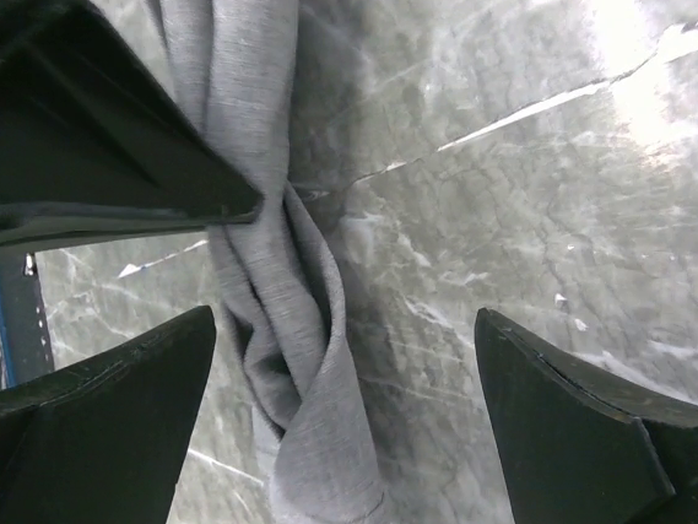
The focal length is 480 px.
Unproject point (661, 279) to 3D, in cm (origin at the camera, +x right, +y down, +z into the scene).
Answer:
(10.2, 0.6, 15.4)

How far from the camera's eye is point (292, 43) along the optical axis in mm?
181

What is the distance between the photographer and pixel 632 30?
0.155 m

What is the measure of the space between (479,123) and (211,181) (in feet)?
0.334

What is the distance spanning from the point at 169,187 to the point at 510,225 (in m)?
0.120

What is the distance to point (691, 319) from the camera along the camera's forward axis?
15.0 cm

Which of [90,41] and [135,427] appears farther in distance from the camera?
[90,41]

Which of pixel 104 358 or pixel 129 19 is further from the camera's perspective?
pixel 129 19

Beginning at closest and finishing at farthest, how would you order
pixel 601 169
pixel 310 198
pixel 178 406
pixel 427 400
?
pixel 178 406
pixel 601 169
pixel 427 400
pixel 310 198

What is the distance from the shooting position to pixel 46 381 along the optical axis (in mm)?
91

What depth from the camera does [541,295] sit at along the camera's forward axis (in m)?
0.175

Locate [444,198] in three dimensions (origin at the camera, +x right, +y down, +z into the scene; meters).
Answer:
(0.038, -0.026, 0.193)

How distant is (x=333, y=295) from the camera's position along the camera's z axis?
0.187m

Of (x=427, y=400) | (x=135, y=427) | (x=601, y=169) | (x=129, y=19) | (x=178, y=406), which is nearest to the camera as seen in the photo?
(x=135, y=427)

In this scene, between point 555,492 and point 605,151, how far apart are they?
119 millimetres

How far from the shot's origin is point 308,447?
17.0 cm

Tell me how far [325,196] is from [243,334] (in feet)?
0.258

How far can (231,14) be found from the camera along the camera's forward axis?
0.159m

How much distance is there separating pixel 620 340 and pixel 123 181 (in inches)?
6.55

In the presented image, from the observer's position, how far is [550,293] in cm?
17.3

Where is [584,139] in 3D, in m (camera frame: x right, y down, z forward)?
(0.082, -0.042, 0.164)

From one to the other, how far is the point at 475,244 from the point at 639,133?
6.7cm

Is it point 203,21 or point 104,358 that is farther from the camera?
point 203,21
